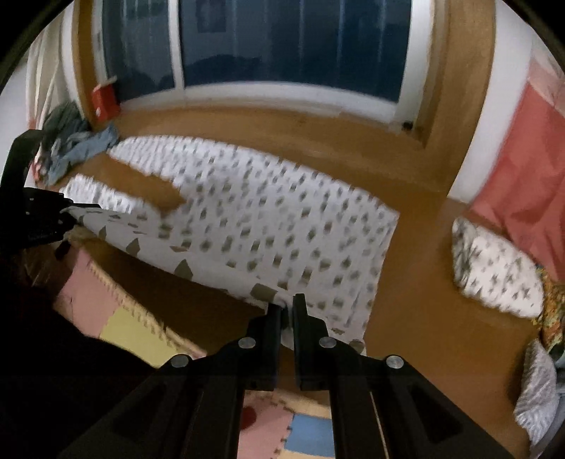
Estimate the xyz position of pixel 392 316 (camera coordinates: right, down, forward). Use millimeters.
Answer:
(143, 100, 247)

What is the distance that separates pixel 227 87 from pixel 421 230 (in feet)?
2.08

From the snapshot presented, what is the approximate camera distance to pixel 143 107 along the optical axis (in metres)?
0.70

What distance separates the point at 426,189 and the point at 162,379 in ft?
1.80

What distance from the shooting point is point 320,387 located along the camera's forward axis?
66 mm

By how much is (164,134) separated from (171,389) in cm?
80.3

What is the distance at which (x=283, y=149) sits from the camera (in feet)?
1.67

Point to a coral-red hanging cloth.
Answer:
(522, 183)

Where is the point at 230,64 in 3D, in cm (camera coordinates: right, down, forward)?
(-15.2, -50.7, 46.4)

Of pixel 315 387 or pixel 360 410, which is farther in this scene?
pixel 315 387

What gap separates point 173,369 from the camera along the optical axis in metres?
0.06

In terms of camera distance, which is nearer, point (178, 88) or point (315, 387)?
point (315, 387)

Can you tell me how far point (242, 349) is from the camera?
7.6 centimetres

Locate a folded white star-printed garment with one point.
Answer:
(494, 272)

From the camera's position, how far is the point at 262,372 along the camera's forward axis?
0.224ft

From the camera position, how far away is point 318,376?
6.6 cm

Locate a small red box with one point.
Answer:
[104, 102]

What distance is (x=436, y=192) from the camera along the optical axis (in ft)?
1.35

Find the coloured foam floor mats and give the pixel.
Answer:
(310, 434)

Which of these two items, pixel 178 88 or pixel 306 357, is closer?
pixel 306 357

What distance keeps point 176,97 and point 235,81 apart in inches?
10.96
